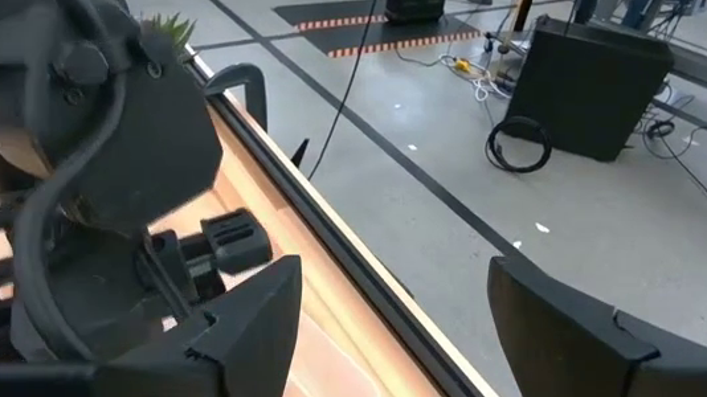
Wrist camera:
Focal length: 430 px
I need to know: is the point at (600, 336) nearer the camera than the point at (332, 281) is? yes
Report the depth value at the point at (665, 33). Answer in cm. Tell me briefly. I'd say 240 cm.
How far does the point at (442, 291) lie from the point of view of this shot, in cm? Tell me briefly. That's 148 cm.
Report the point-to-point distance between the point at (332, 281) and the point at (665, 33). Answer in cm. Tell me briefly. Straight line: 286 cm.
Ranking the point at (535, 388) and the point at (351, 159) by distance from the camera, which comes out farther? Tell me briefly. The point at (351, 159) is further away.
